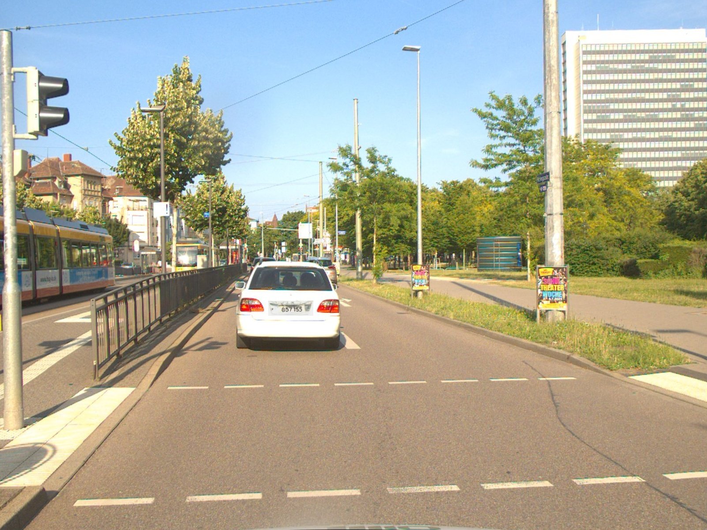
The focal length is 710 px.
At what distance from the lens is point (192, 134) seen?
64.7 feet

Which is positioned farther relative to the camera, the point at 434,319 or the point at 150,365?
the point at 434,319

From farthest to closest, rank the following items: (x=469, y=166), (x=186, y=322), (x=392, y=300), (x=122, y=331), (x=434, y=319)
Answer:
1. (x=469, y=166)
2. (x=392, y=300)
3. (x=434, y=319)
4. (x=186, y=322)
5. (x=122, y=331)

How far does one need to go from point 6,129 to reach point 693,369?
852 cm

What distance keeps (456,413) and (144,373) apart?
14.2 ft

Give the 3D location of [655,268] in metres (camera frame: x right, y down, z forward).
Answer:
(14.98, 0.18, 35.50)

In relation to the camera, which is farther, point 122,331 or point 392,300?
point 392,300

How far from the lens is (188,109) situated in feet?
65.0

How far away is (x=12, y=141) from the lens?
6.46 m

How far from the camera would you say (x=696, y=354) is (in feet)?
34.2

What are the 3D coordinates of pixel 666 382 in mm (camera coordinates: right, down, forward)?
(3828, 1369, 8792)

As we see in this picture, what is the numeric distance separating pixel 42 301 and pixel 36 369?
1904 cm

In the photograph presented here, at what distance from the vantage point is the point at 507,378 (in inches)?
363

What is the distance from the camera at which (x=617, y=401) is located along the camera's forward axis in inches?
303

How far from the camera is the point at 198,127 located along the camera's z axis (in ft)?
64.9

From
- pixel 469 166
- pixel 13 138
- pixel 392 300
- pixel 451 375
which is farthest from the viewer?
pixel 469 166

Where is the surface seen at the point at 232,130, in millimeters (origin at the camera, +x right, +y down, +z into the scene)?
(-3415, -3602, 20084)

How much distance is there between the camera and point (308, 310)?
11.2 meters

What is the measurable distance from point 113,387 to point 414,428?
390 cm

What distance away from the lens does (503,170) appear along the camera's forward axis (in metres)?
35.2

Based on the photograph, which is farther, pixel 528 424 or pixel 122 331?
pixel 122 331

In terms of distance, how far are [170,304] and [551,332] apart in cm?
809

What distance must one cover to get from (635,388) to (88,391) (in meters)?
6.43
